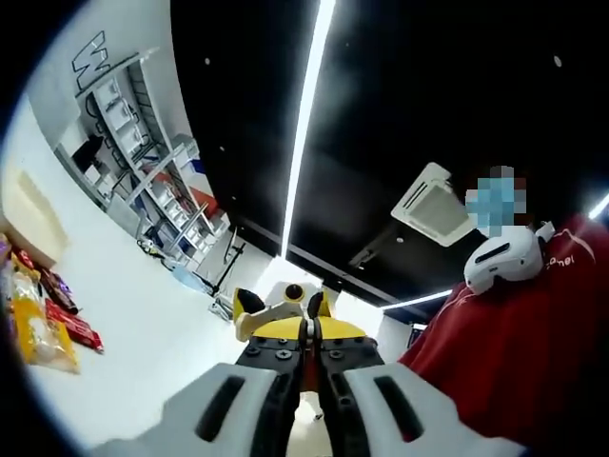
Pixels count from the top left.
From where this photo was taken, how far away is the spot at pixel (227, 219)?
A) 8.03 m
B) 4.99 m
B
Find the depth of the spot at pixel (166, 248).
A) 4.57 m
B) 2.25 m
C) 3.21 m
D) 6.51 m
C
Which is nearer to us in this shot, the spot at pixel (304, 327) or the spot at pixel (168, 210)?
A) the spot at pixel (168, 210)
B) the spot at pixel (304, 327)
B
